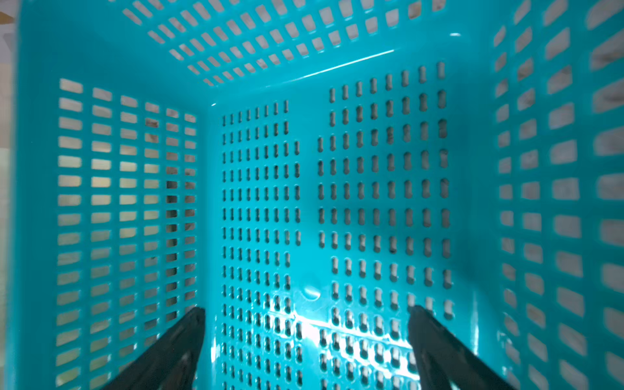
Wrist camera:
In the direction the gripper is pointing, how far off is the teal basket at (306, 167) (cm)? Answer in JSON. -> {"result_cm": 8.3}
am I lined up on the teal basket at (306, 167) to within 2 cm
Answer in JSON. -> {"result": false}
